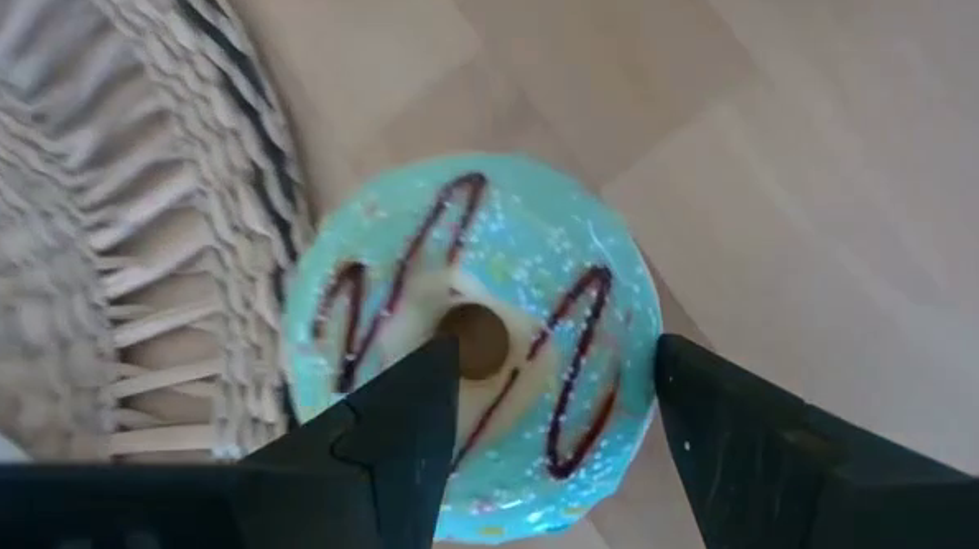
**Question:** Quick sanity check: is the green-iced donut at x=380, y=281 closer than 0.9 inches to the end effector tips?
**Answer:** No.

